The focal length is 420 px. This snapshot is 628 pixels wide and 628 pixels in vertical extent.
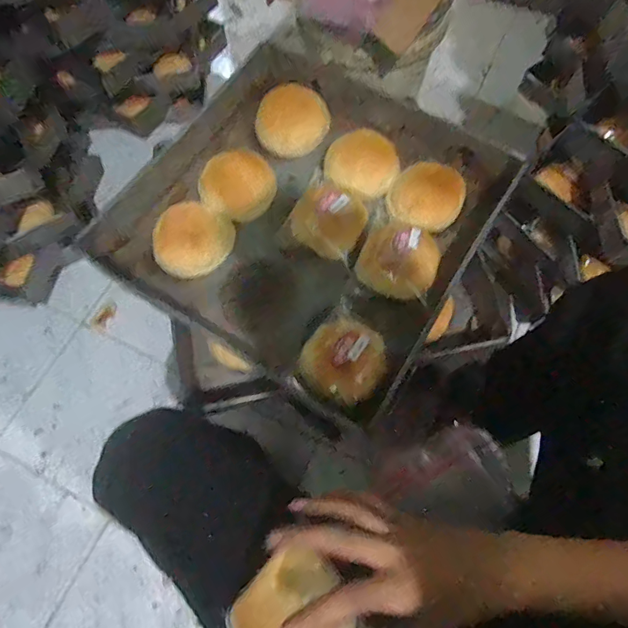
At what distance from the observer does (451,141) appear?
0.57 metres

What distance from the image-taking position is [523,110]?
121.4 centimetres

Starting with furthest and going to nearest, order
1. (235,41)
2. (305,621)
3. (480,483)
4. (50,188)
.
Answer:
(235,41), (50,188), (480,483), (305,621)

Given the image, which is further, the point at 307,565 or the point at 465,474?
the point at 465,474

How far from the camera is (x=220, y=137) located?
23.36 inches

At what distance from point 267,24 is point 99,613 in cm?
152.2

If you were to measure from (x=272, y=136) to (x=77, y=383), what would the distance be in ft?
2.19

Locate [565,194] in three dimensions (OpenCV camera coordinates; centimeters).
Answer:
(44.2, -21.0, 74.0)

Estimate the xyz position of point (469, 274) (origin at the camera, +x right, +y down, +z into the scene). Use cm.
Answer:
(21.6, -5.5, 58.5)

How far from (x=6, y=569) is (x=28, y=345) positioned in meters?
0.43

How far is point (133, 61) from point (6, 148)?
38.7 centimetres

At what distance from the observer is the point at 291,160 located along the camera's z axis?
1.973 ft

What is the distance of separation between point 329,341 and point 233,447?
160 mm

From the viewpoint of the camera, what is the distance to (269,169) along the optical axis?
56.9cm

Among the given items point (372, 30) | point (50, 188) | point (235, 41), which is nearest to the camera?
point (372, 30)

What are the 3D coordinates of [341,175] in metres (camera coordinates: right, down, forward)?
(0.036, -0.180, 0.548)

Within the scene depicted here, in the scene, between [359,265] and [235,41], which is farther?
[235,41]

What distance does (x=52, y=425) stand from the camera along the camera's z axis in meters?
0.86

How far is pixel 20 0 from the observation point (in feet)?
2.58

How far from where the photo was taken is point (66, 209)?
0.89m

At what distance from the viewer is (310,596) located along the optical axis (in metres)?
0.30

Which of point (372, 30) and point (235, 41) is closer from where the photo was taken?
point (372, 30)

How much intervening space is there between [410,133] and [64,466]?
0.87 meters
